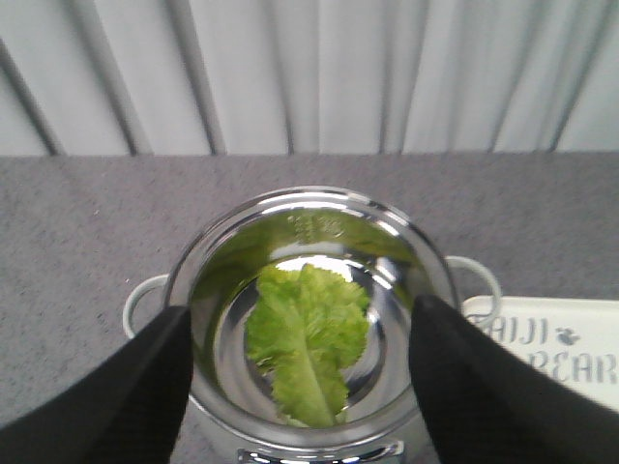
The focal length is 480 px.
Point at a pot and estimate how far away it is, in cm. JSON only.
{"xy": [330, 227], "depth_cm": 46.7}
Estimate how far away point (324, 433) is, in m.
0.32
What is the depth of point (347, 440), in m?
0.32
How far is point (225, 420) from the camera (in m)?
0.33
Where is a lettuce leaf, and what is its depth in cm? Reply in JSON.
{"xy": [306, 328], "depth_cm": 42.4}
